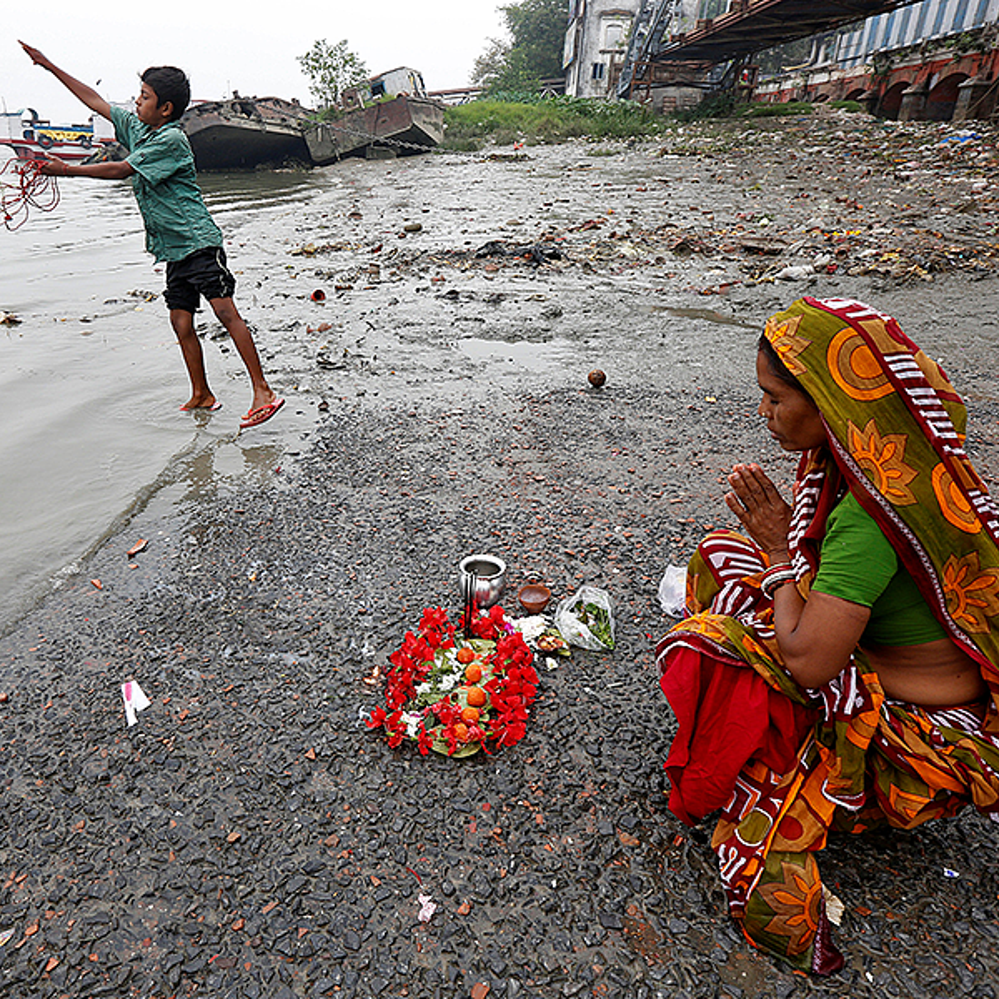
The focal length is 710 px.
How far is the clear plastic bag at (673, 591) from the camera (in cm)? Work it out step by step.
Edge pixels: (672, 565), (670, 616)
Physical size ~ 18.8 cm
Apparent size = sqrt((672 - 670)**2 + (616 - 565)**2) = 51 px
Distance from the camera = focal length * physical size / apparent size = 710 * 18.8 / 51 = 261.7 cm
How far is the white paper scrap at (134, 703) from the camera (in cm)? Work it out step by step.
Edge pixels: (126, 681), (134, 724)
Physical size ~ 13.9 cm
Apparent size = sqrt((134 - 126)**2 + (724 - 681)**2) = 44 px
Distance from the camera = focal length * physical size / apparent size = 710 * 13.9 / 44 = 224.3 cm
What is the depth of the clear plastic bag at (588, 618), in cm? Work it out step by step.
Edge pixels: (587, 585), (587, 650)
Physical size ~ 22.8 cm
Apparent size = 650 - 585 = 65 px
Distance from the camera = focal length * physical size / apparent size = 710 * 22.8 / 65 = 249.0 cm
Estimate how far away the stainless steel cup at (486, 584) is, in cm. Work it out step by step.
Edge pixels: (483, 554), (483, 608)
Physical size ~ 19.8 cm
Apparent size = 608 - 554 = 54 px
Distance from the camera = focal length * physical size / apparent size = 710 * 19.8 / 54 = 260.3 cm
